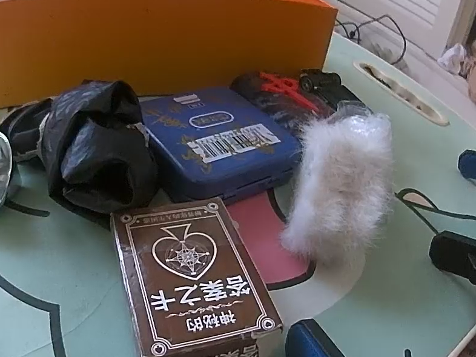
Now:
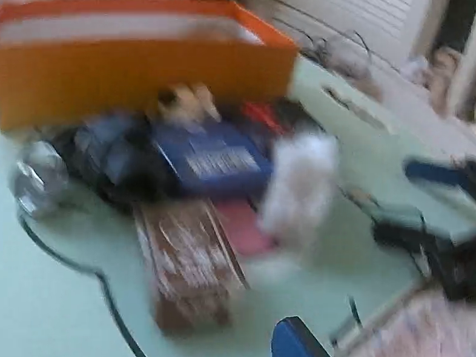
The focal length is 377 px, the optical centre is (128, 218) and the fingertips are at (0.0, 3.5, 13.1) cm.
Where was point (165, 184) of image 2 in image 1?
[151, 180]
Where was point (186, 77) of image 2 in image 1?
[194, 46]
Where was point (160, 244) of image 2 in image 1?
[149, 267]
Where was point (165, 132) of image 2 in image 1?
[158, 110]
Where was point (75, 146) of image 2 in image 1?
[38, 129]
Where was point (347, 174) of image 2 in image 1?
[398, 170]
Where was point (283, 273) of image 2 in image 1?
[319, 310]
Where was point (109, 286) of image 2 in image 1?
[60, 326]
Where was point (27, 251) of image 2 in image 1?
out of view
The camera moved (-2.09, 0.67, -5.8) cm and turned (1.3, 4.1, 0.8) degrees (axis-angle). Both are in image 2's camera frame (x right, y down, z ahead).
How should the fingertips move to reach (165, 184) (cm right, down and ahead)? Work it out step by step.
Same point in image 1: (151, 180)
Lens distortion: small
Without the rotation = (151, 180) rotated by (-1.3, -4.1, -0.8) degrees = (124, 189)
Shift in x = 124 − 165 = -41 px
Pixels from centre = 124 − 128 = -4 px
Depth = (focal length × move right − pixels from centre × move ahead) / shift = (377 × (-2.09) − (-4) × (-5.8)) / (-41) = (-787.93 − 23.2) / (-41) = -811.13 / (-41) = 19.8 cm
Right of the camera = (x − centre x) × depth / focal length = (165 − 128) × 19.8 / 377 = 1.9 cm
Down from the camera = (y − centre y) × depth / focal length = (184 − 218) × 19.8 / 377 = -1.8 cm
From the fingertips = (right, down, depth) − fingertips = (1.9, -1.8, 19.8) − (0.0, 3.5, 13.1) = (1.9, -5.3, 6.7) cm
Is that point where the fingertips would close? no
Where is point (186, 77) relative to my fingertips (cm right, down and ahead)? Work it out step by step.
Same point in image 1: (194, 46)
Lens distortion: too large to triangulate
Estimated depth ≈ 25.4 cm
Right of the camera ≈ 4.2 cm
Down from the camera ≈ -10.1 cm
From the fingertips = (right, down, depth) − fingertips = (4.2, -10.1, 25.4) − (0.0, 3.5, 13.1) = (4.2, -13.6, 12.3) cm
Is that point where the fingertips would close? no
